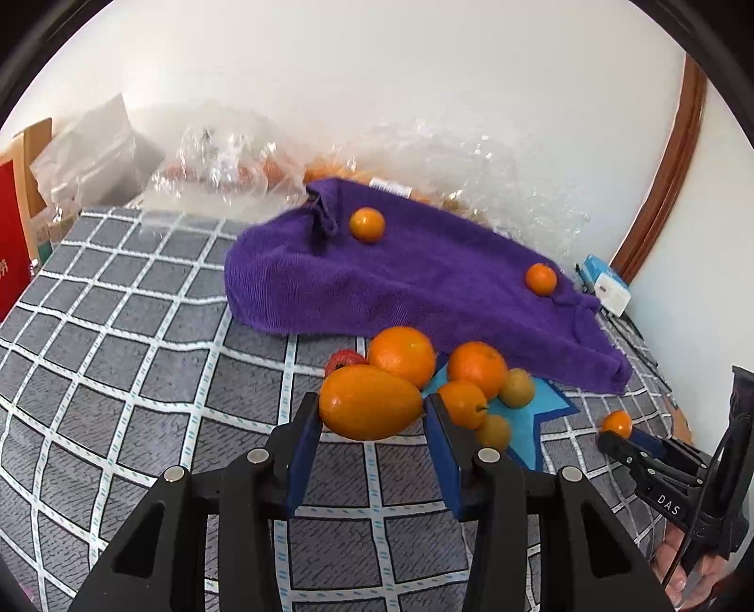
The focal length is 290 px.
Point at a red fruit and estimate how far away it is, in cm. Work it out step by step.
Position in the image: (349, 356)
Endpoints: (325, 366), (360, 355)
Size in pixels = √((360 − 325)² + (366 − 355)²) = 37 px
Actual size ≈ 2.0 cm
Depth = focal length × actual size ÷ size in pixels = 290 × 2.0 ÷ 37 = 15.7 cm
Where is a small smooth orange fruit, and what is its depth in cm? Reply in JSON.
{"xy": [464, 400], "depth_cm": 13.8}
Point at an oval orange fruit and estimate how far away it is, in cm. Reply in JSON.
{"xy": [475, 362], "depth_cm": 16.4}
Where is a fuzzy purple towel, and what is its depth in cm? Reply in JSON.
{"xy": [438, 275], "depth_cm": 26.9}
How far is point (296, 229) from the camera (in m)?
0.19
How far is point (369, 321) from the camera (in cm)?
18.1
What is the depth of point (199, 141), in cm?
23.2
